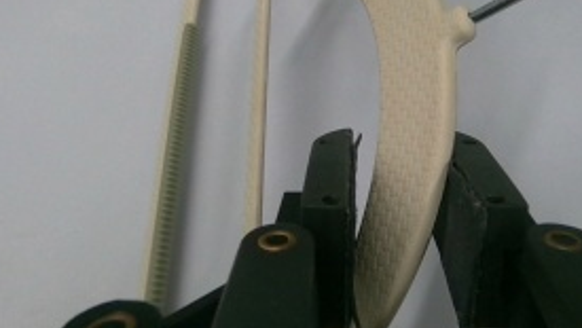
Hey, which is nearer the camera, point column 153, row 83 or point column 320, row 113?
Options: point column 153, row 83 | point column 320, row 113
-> point column 320, row 113
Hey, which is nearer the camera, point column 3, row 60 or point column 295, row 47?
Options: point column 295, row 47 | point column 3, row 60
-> point column 295, row 47
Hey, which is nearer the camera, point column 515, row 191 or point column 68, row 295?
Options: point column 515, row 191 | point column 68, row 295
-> point column 515, row 191
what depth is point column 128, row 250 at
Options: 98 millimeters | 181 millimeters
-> 181 millimeters
